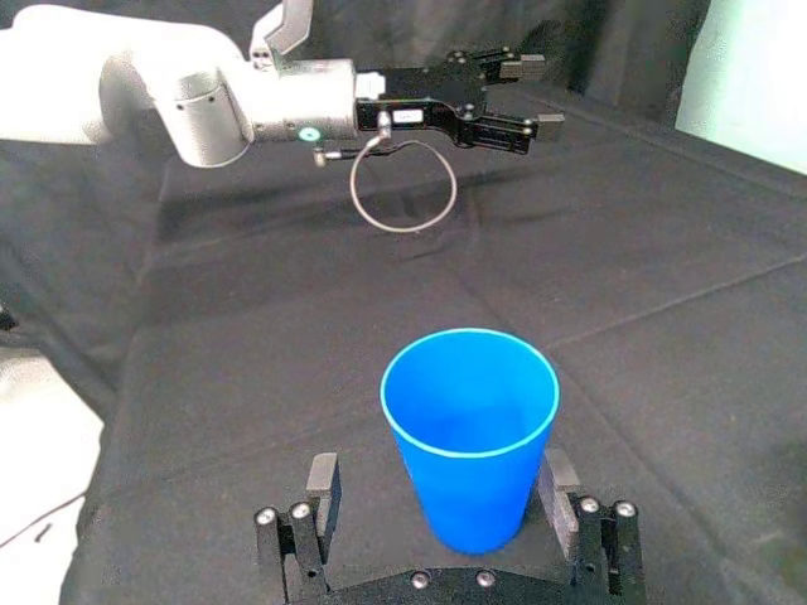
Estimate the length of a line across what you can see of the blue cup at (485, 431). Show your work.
True size ~ 8.5 cm
Edges: (445, 331), (521, 521)
Size in the image = sqrt((521 - 445)**2 + (521 - 331)**2) = 205 px
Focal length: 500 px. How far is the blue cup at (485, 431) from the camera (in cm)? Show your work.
Distance from the camera = focal length * true size / size in the image = 500 * 8.5 / 205 = 20.7 cm
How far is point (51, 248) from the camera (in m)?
0.836
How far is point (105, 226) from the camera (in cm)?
83.1
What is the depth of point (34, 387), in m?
1.192
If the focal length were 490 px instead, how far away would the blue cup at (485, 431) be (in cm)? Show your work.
Distance from the camera = focal length * true size / size in the image = 490 * 8.5 / 205 = 20.3 cm
